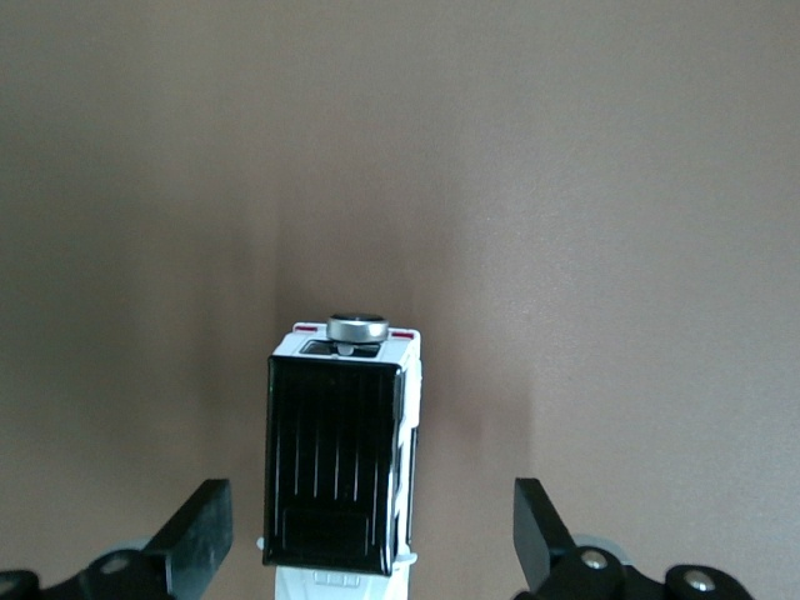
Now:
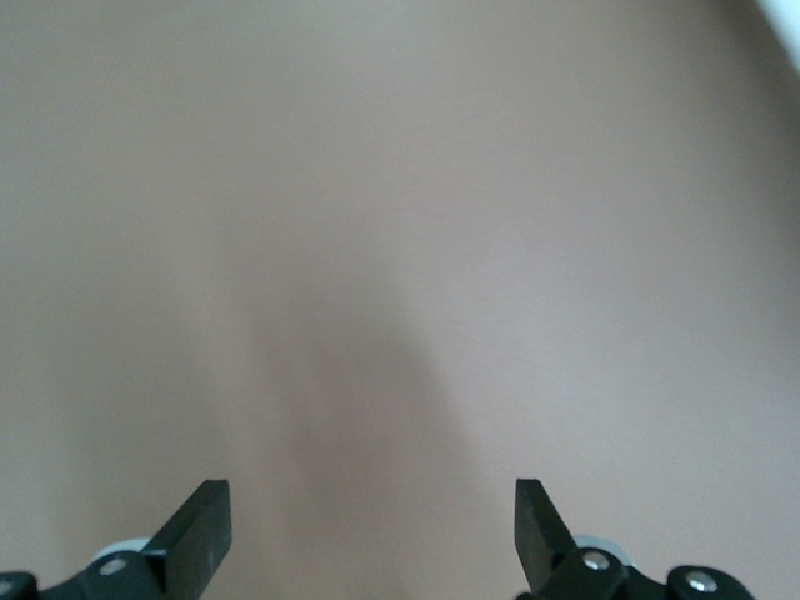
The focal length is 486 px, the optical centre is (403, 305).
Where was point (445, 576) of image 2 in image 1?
[514, 469]
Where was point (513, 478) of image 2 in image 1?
[714, 347]
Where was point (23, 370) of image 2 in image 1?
out of view
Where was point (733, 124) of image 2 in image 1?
out of view
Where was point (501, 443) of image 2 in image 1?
[723, 277]
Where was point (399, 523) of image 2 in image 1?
[469, 350]
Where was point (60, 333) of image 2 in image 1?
out of view
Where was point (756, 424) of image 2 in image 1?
out of view
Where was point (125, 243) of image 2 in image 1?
out of view
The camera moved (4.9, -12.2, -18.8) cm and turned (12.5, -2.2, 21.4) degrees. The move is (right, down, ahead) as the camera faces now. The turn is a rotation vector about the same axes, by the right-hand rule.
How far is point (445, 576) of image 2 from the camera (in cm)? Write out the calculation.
Same point in image 1: (514, 469)
Lens distortion: small
Corrected for the turn = (514, 469) rotated by (-12.5, 2.2, -21.4) degrees = (624, 535)
Parallax in x = 624 - 445 = 179 px
Pixels from centre = 624 - 403 = 221 px
Depth = (focal length * move right - pixels from centre * move ahead) / parallax = (486 * 4.9 - 221 * (-18.8)) / 179 = (2381.4 - (-4154.8)) / 179 = 6536.2 / 179 = 36.5 cm
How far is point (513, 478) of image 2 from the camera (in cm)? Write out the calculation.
Same point in image 1: (714, 347)
Lens distortion: small
Corrected for the turn = (714, 347) rotated by (-12.5, 2.2, -21.4) degrees = (760, 330)
Parallax in x = 760 - 513 = 247 px
Pixels from centre = 760 - 403 = 357 px
Depth = (focal length * move right - pixels from centre * move ahead) / parallax = (486 * 4.9 - 357 * (-18.8)) / 247 = (2381.4 - (-6711.6)) / 247 = 9093 / 247 = 36.8 cm
